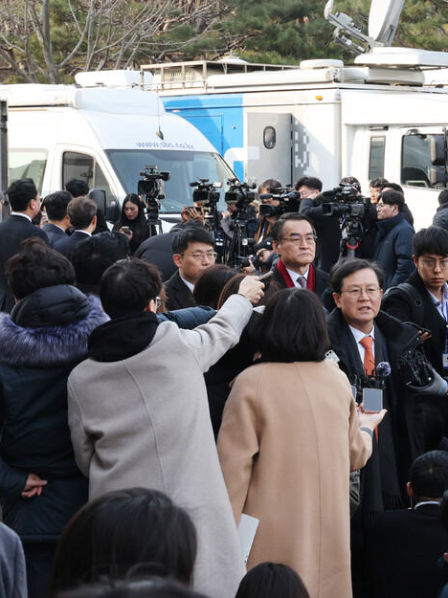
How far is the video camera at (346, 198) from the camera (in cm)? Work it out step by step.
Endpoints: (318, 200), (368, 201)
Physical size ≈ 37.7 cm
Size in the image = √((368 − 318)² + (201 − 200)²) = 50 px
Focal length ≈ 1010 px
Depth = focal length × physical size / size in the image = 1010 × 37.7 / 50 = 761.5 cm
